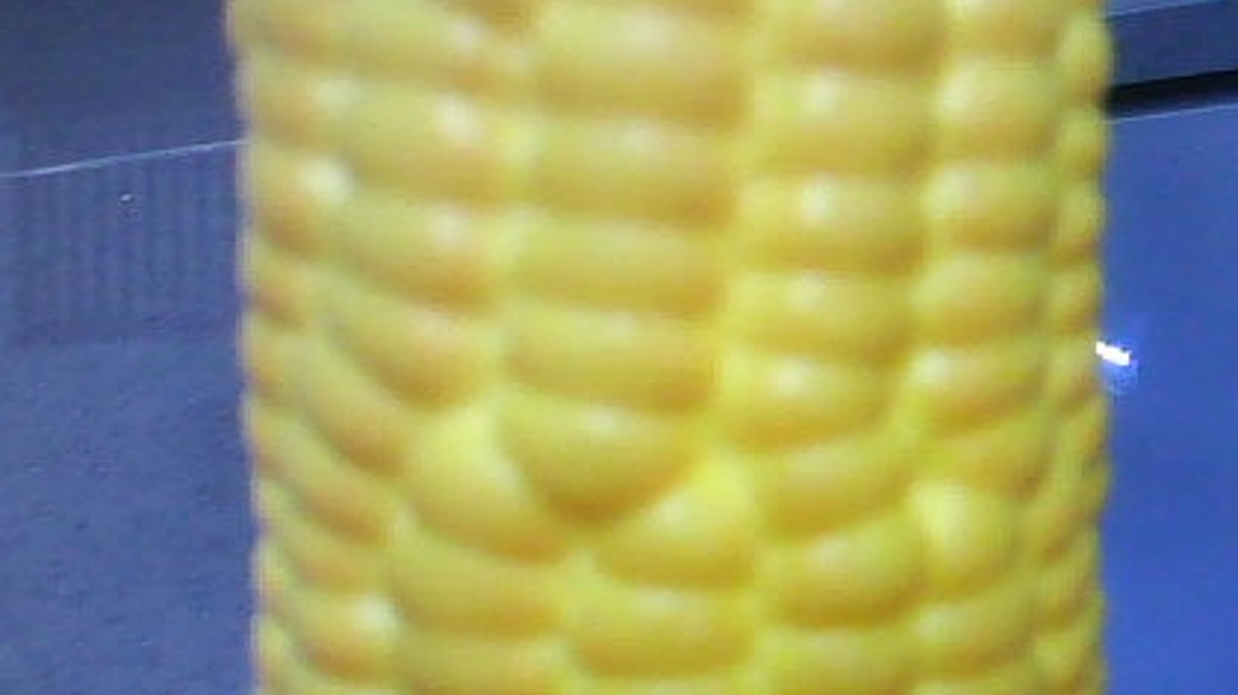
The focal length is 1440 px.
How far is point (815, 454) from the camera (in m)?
0.07
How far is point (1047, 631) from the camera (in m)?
0.08
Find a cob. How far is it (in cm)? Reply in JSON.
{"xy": [679, 419], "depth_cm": 6.8}
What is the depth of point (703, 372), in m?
0.07
